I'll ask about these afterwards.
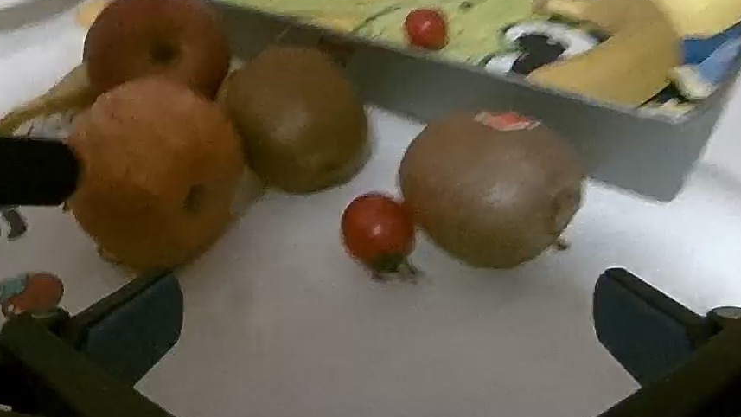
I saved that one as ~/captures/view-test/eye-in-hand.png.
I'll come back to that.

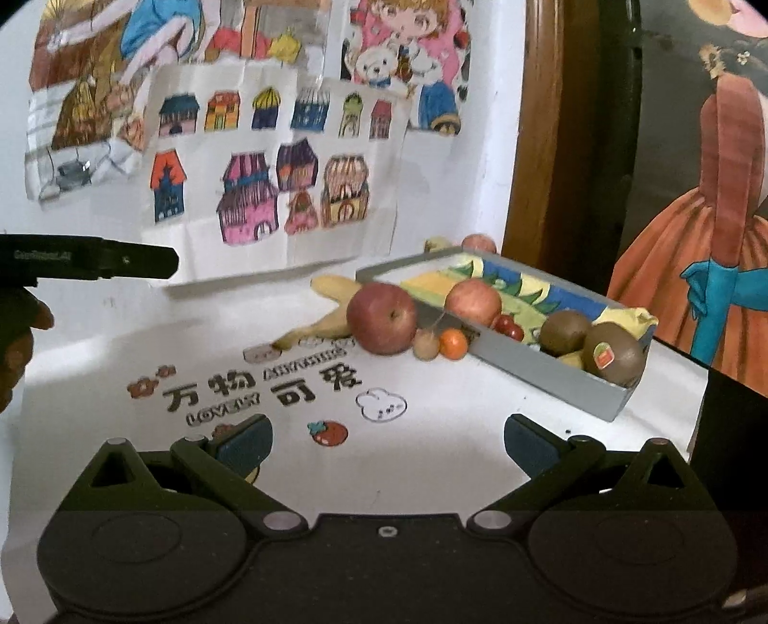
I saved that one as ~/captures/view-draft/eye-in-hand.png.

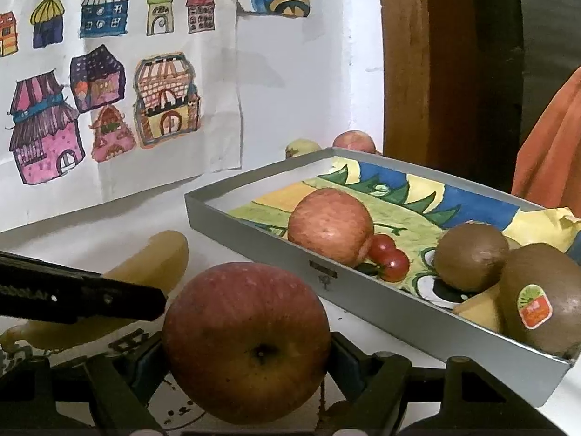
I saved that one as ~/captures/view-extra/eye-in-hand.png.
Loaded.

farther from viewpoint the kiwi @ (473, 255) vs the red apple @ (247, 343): The kiwi
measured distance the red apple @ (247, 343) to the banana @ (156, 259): 11.4 centimetres
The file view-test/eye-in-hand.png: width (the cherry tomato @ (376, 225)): 2.6 centimetres
